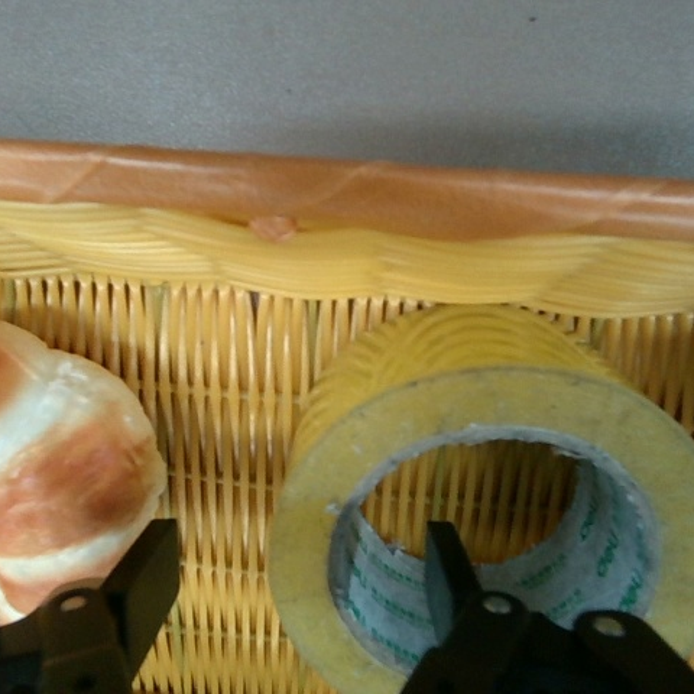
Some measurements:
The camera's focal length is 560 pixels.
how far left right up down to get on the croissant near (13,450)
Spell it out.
Left sixty-eight millimetres; up forty-one millimetres.

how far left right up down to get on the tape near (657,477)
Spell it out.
Right eighty-three millimetres; up thirty-eight millimetres.

